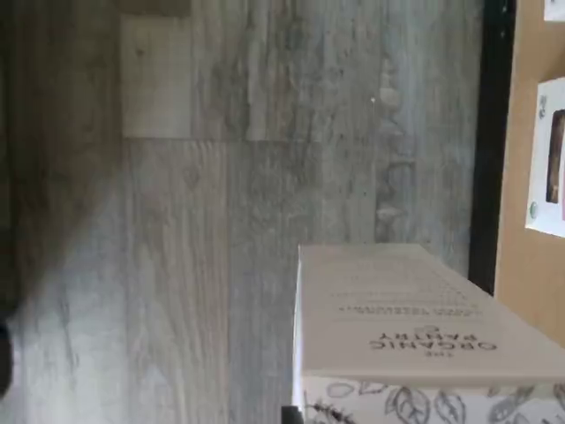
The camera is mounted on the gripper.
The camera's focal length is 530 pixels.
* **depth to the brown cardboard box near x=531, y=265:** 459 mm.
